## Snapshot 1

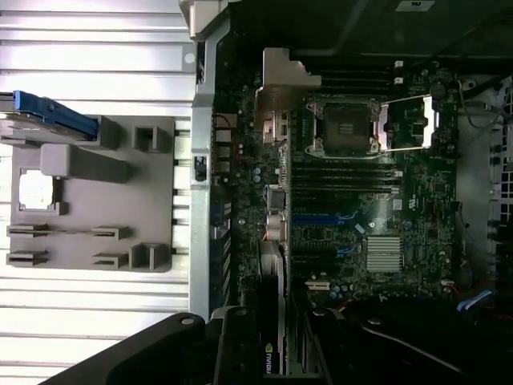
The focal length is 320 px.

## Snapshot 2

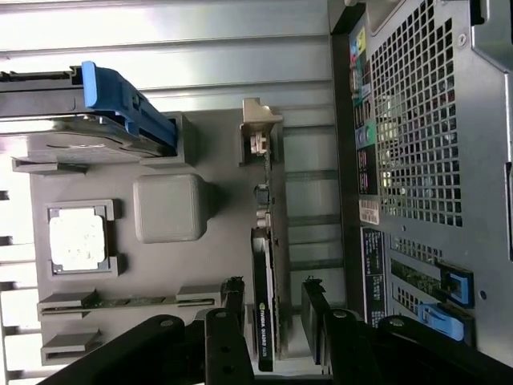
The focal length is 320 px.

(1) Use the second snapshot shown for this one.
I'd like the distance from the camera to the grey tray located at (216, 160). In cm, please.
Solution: Around 27.2 centimeters.
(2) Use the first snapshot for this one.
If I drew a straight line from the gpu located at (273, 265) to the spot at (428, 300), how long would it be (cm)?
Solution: Around 34.5 centimeters.
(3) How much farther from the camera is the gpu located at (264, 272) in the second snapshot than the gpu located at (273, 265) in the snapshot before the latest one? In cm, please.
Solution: 5.1 centimeters.
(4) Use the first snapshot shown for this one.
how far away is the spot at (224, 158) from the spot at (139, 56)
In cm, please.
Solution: Around 19.1 centimeters.
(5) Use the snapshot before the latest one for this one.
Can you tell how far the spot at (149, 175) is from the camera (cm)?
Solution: Around 42.0 centimeters.
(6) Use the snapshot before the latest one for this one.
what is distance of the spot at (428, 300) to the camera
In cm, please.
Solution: Around 40.0 centimeters.
